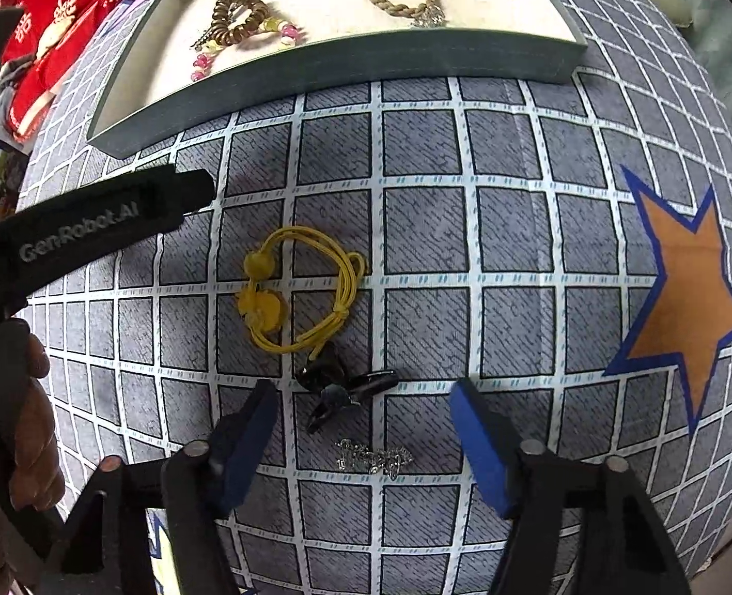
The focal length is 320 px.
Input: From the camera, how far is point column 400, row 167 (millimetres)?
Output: ~130 millimetres
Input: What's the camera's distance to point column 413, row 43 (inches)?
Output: ~4.2 inches
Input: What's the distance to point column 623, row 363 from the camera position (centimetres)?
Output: ~11.0 centimetres
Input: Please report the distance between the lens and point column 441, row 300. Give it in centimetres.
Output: ~12.4 centimetres
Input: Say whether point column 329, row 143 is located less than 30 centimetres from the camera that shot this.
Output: Yes
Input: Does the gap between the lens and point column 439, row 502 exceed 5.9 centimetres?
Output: Yes
